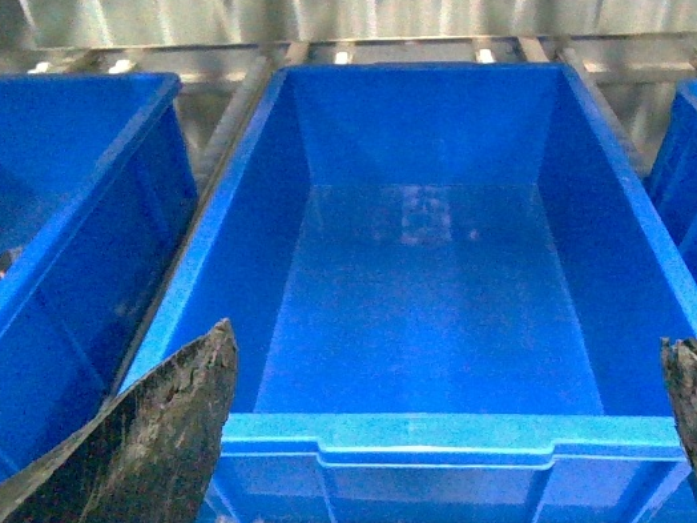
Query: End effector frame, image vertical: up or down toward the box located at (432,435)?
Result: down
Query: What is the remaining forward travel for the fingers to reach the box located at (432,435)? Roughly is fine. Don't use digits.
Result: eleven centimetres
